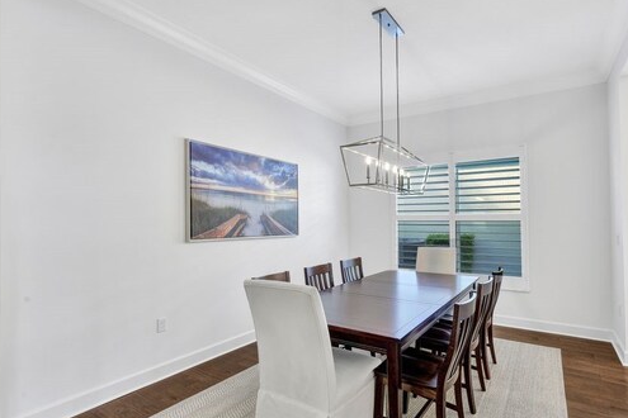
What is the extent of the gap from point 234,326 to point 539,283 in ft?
11.0

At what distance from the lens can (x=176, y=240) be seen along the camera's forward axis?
3.01 meters

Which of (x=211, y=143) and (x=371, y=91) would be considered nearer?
(x=211, y=143)

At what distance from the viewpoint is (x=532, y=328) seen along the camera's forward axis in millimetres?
3627

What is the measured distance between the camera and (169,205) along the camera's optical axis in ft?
9.74

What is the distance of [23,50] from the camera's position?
2.26 m

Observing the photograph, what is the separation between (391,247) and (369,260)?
40cm

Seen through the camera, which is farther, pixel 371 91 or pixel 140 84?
pixel 371 91

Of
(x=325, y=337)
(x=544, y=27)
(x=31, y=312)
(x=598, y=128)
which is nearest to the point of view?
(x=325, y=337)

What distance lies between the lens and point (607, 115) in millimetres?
3310

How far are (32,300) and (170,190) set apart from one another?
115 cm

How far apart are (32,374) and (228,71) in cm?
281

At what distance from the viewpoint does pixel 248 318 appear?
3.60 meters

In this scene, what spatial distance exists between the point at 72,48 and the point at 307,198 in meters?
2.64

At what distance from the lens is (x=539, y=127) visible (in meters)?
3.69

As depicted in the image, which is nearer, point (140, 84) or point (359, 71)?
point (140, 84)

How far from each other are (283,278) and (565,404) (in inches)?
83.6

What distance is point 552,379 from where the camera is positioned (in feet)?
8.08

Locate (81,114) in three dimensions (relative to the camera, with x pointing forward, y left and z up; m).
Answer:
(2.48, 1.53, 0.62)

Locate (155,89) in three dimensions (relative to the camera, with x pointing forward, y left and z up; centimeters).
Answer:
(291, 124, 95)

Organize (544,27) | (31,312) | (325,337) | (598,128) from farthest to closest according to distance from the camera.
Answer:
(598,128)
(544,27)
(31,312)
(325,337)

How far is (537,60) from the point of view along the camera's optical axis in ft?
10.7

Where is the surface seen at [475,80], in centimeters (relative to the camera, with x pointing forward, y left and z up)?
(377, -183, 145)
